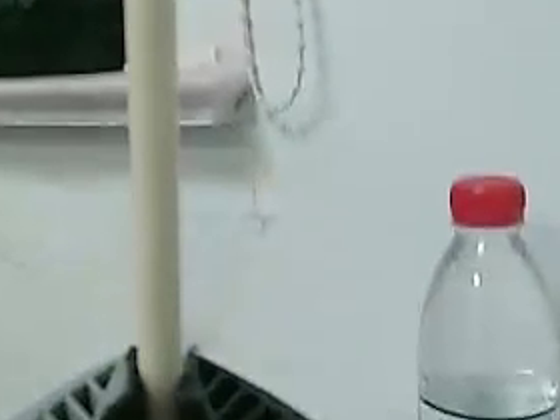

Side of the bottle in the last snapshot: right.
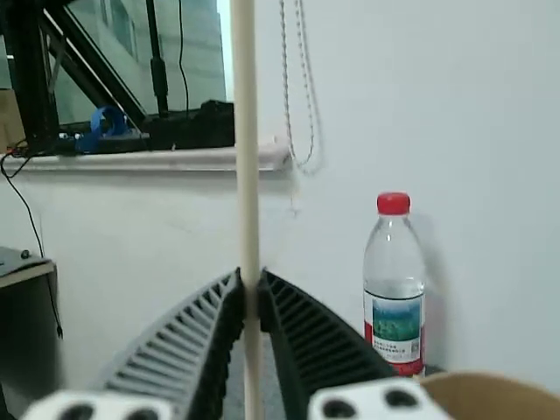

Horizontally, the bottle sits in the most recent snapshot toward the right.
